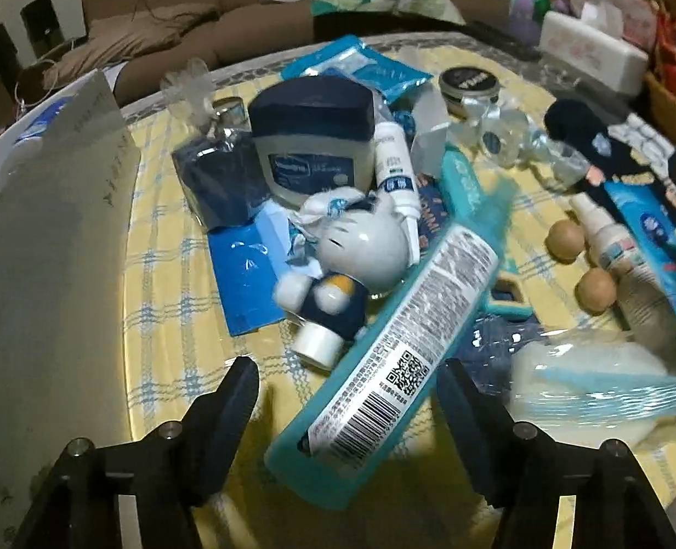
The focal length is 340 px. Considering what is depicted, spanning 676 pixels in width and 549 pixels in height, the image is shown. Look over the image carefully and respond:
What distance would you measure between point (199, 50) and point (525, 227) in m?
0.951

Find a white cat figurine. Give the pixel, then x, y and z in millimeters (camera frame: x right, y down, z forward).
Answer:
[348, 250], at (4, -10, 138)

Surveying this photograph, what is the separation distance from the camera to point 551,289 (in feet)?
0.525

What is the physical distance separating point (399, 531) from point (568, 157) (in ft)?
0.814

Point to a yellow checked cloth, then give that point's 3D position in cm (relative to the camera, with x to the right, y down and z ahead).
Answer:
(168, 230), at (-11.7, -3.0, 21.2)

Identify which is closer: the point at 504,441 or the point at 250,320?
the point at 504,441

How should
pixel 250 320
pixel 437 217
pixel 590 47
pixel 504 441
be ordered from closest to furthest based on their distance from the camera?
pixel 504 441 → pixel 250 320 → pixel 437 217 → pixel 590 47

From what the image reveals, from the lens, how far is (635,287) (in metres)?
0.127

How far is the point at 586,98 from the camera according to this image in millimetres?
313

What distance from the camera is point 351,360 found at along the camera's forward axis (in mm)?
119

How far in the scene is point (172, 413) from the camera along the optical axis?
13.7cm

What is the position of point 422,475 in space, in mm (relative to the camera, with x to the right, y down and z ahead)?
(33, 81, 115)

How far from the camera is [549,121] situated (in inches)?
9.32

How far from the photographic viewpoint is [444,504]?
10.6 centimetres

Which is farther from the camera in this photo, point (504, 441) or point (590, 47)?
point (590, 47)

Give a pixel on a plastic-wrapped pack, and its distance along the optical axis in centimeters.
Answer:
(606,388), 8.9 centimeters

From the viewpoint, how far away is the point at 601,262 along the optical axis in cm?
15.2

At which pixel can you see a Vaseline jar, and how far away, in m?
[311, 136], 0.164 m

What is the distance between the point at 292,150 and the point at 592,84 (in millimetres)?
455

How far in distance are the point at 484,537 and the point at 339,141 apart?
0.640 ft

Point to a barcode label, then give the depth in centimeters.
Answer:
[391, 356], 11.5 centimeters

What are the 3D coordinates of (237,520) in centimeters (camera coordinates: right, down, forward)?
(-4.2, 10.0, 10.7)
